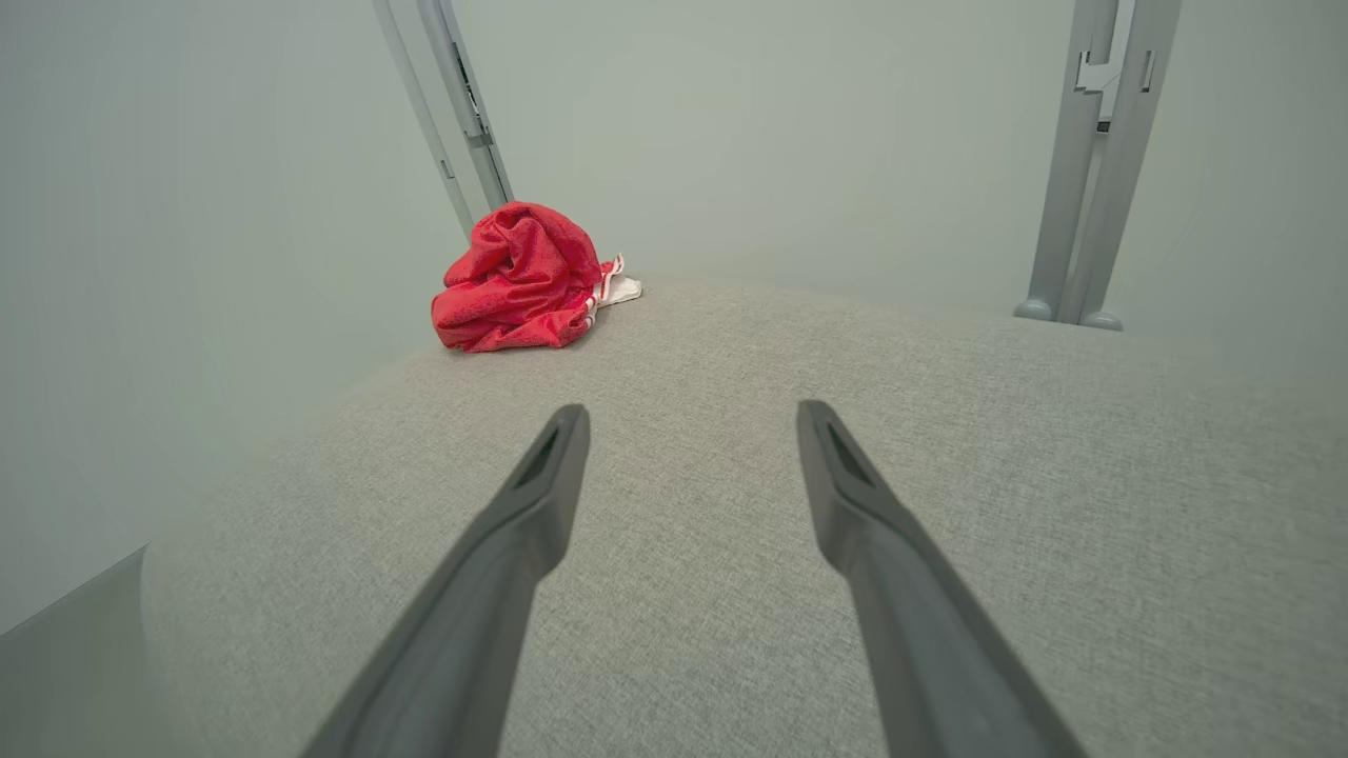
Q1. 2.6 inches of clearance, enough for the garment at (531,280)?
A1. no

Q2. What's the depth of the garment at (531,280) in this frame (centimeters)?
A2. 46.9

